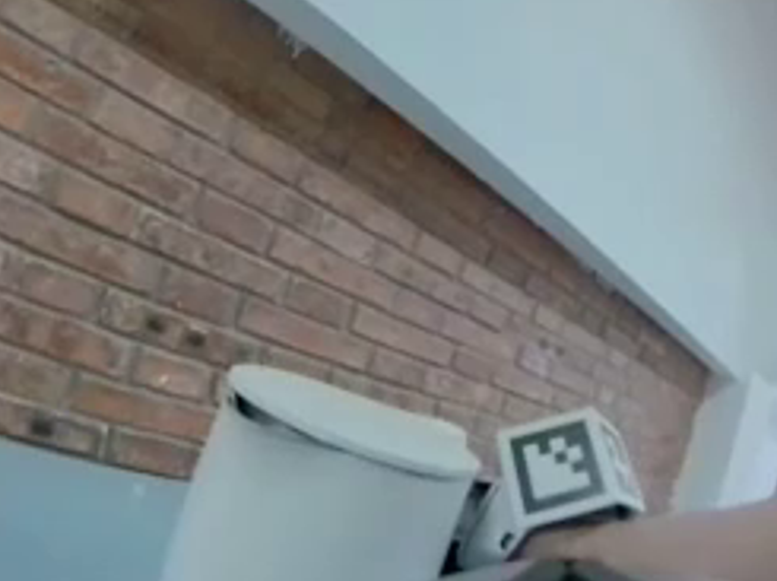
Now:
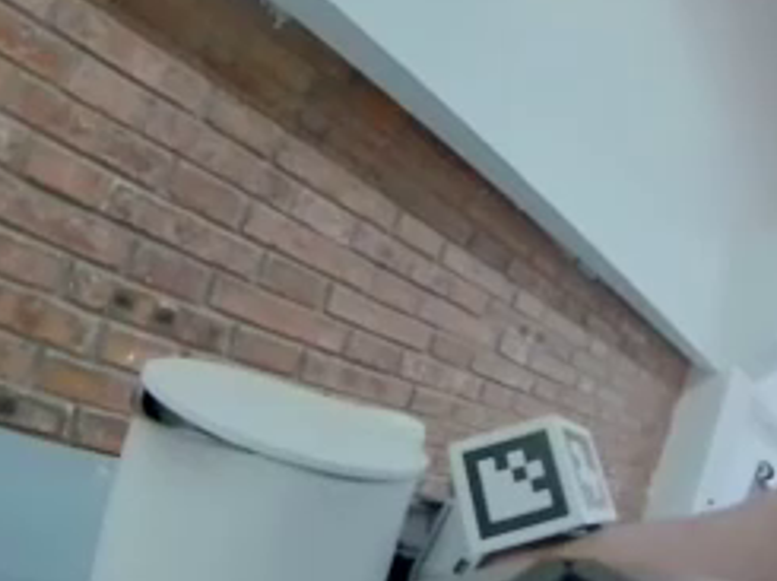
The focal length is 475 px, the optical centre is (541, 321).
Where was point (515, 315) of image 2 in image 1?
[534, 329]
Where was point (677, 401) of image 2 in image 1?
[697, 409]
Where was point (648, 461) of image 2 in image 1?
[669, 470]
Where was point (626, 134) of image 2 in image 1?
[638, 148]
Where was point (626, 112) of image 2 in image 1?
[637, 126]
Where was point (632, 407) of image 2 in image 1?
[652, 417]
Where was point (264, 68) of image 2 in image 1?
[284, 96]
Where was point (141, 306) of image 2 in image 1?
[172, 329]
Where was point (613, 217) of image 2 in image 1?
[628, 230]
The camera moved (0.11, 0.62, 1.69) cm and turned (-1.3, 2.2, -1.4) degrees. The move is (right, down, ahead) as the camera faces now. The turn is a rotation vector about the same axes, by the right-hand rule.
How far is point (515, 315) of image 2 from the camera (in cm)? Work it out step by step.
Match in image 1: (534, 329)
Lens distortion: small
With the camera's turn undone = (534, 329) rotated by (1.3, -2.2, 1.4) degrees = (516, 318)
Parallax in y = 318 - 315 = 3 px, too small to triangulate
Depth by eye: about 110.6 cm
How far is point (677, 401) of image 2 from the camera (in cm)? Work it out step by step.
Match in image 1: (697, 409)
Lens distortion: small
With the camera's turn undone = (697, 409) rotated by (1.3, -2.2, 1.4) degrees = (674, 400)
Parallax in x = 674 - 677 = -3 px, too small to triangulate
Depth by eye: about 196.7 cm
